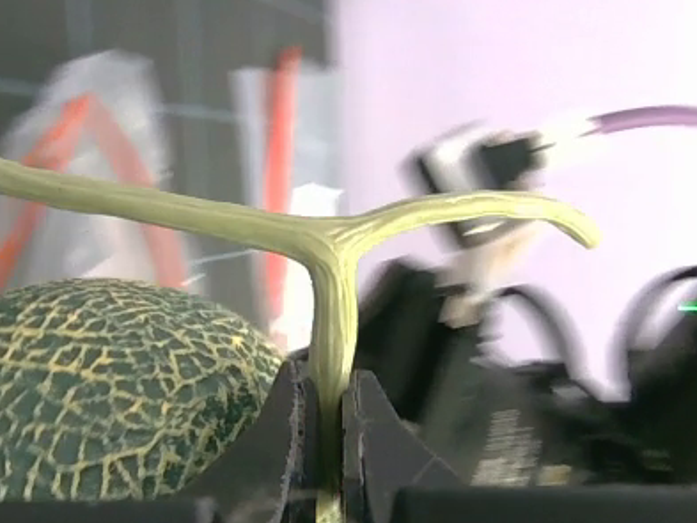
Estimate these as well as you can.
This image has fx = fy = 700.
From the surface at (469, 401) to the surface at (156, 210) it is 13 cm.
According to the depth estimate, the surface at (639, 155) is 67 cm from the camera.
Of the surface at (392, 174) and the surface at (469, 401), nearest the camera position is the surface at (469, 401).
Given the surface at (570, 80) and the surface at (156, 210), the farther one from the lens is the surface at (570, 80).
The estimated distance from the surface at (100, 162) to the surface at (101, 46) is 7 cm.
